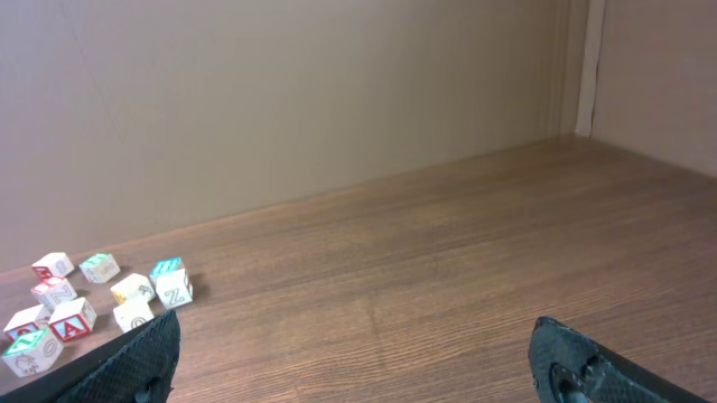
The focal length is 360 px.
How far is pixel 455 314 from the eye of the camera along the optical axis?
1.114 feet

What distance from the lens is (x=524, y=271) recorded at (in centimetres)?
37.4

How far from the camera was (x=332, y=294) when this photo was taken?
1.289 feet

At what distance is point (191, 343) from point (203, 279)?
10.9 cm

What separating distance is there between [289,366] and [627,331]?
282 millimetres

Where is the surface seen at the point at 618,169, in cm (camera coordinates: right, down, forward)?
(39.4, -4.6, 53.7)

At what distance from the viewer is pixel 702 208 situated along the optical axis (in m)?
0.420

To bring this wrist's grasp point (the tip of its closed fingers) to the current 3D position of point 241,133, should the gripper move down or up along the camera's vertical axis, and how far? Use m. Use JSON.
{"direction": "up", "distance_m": 0.141}

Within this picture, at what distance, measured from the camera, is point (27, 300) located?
48.9 centimetres

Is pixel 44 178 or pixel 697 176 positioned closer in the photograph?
pixel 697 176

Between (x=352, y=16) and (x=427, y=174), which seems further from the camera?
(x=427, y=174)

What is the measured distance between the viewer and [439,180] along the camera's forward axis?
60.7 cm

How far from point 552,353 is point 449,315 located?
0.268 m

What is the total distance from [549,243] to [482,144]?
0.312m

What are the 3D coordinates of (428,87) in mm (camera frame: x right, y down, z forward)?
(125, -191, 617)

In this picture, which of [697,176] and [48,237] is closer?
[697,176]

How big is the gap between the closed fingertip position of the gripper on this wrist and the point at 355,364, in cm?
23.7

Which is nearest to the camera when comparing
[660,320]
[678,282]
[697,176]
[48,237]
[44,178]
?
[660,320]

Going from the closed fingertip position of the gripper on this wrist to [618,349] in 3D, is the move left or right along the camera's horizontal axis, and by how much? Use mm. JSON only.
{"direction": "right", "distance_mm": 205}

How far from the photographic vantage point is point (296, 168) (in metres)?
0.618

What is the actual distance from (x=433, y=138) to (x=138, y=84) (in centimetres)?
47.5

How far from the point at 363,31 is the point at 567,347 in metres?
0.564

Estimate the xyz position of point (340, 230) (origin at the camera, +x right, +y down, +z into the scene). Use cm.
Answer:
(-2.1, 4.2, 51.5)

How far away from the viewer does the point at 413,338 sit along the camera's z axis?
1.055ft

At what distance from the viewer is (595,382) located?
0.070 m

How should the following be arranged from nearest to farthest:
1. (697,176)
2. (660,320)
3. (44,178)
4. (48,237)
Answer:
(660,320) → (697,176) → (44,178) → (48,237)

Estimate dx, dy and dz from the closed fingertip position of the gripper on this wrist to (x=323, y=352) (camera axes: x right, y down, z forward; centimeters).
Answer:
(-2.8, 10.1, 23.0)
